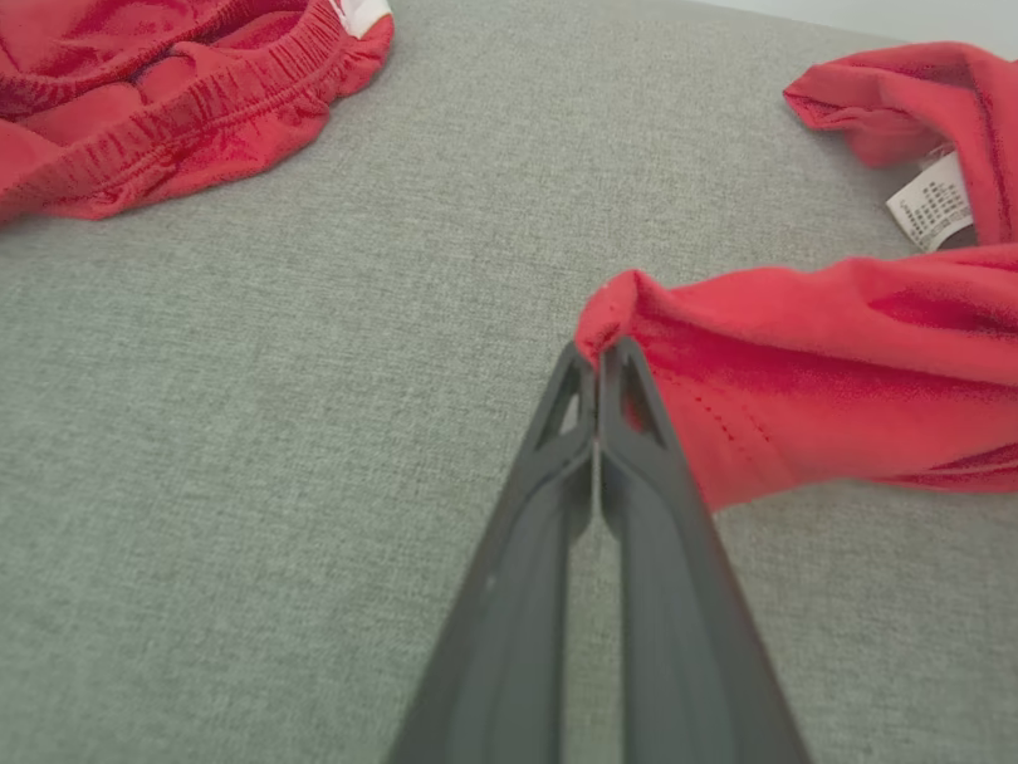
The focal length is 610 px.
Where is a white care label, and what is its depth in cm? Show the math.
Position in the image: (928, 206)
Endpoints: (917, 176), (958, 232)
Size in pixels = √((958 - 917)² + (232 - 176)²) = 69 px
Actual size ≈ 2.5 cm
Distance from the camera = focal length · actual size / size in pixels = 610 · 2.5 / 69 = 22.1 cm
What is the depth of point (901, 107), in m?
0.221
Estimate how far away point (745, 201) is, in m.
0.227
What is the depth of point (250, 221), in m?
0.202
